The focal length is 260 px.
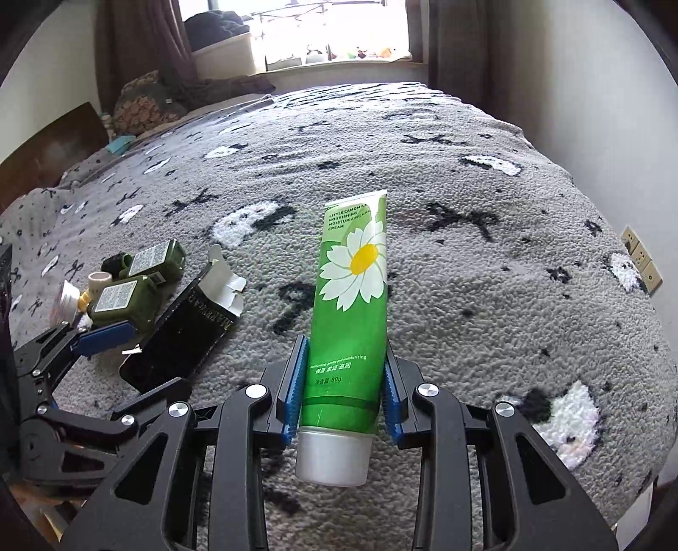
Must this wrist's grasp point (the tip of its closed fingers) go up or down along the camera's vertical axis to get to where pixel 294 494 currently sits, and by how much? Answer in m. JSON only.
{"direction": "down", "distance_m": 0.072}

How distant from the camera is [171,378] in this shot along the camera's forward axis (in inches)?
5.40

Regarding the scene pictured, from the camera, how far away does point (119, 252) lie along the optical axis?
0.27m

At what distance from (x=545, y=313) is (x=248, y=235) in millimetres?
264

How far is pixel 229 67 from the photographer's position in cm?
106.2

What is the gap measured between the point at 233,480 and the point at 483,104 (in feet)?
5.45

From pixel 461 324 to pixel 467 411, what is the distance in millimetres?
94

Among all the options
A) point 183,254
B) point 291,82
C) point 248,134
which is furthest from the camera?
point 291,82

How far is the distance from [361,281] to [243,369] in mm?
97

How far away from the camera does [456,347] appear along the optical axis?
0.470 feet

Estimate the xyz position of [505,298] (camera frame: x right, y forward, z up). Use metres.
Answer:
(0.120, 0.159, -0.014)

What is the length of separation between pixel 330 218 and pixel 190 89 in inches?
65.35

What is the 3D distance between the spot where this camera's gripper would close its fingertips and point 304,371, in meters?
0.03

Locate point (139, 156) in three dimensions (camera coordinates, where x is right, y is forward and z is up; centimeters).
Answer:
(-71.2, 65.8, 43.9)

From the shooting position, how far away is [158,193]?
0.36m

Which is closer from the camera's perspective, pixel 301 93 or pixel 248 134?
pixel 248 134

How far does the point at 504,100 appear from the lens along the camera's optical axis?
1.01 metres

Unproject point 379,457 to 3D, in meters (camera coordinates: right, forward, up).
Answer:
(0.021, 0.107, -0.089)

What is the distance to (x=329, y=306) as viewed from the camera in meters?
0.11

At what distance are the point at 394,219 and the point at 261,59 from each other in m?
1.66

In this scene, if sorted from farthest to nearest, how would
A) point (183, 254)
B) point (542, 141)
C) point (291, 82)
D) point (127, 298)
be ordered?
point (291, 82) > point (542, 141) > point (183, 254) > point (127, 298)

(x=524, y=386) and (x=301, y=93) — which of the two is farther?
(x=301, y=93)

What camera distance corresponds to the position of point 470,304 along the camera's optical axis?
16.1cm

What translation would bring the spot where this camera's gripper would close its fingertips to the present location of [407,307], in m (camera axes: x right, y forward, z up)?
(0.045, 0.037, 0.018)

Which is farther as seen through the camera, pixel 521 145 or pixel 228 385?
pixel 521 145

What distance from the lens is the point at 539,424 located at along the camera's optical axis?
0.318ft

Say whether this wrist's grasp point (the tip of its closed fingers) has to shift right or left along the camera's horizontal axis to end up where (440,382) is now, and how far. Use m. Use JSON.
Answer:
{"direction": "right", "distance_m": 0.056}
